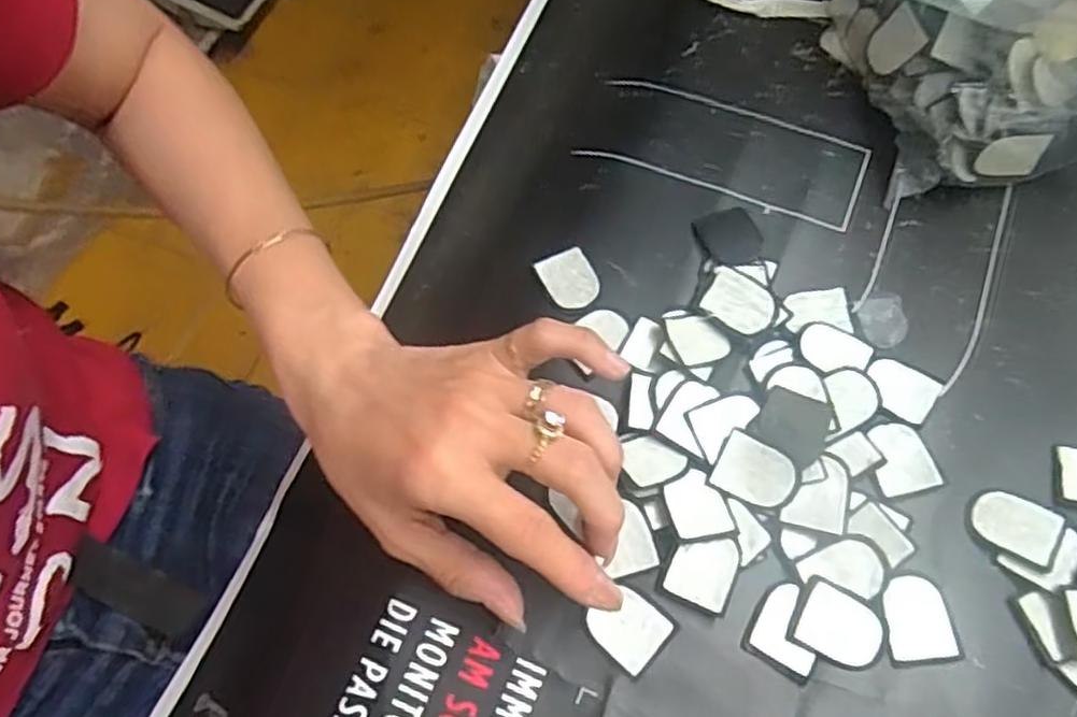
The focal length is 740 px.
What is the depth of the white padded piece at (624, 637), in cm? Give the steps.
Edge pixels: (587, 610), (648, 665)
Physical size ≈ 3.2 cm
Size in the image = √((648 − 587)² + (665 − 610)²) = 82 px
Distance = focal length × physical size ÷ size in the image = 740 × 3.2 ÷ 82 = 28.9 cm
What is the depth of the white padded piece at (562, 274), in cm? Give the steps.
Edge pixels: (555, 254), (584, 308)
Physical size ≈ 2.9 cm
Size in the image = √((584 − 555)² + (308 − 254)²) = 61 px
Distance = focal length × physical size ÷ size in the image = 740 × 2.9 ÷ 61 = 35.2 cm
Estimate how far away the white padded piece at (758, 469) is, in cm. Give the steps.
Edge pixels: (720, 454), (792, 493)
Physical size ≈ 3.3 cm
Size in the image = √((792 − 720)² + (493 − 454)²) = 82 px
Distance = focal length × physical size ÷ size in the image = 740 × 3.3 ÷ 82 = 29.8 cm
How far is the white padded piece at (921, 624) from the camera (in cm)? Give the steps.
Edge pixels: (915, 575), (915, 663)
Physical size ≈ 3.4 cm
Size in the image = 663 − 575 = 88 px
Distance = focal length × physical size ÷ size in the image = 740 × 3.4 ÷ 88 = 28.6 cm
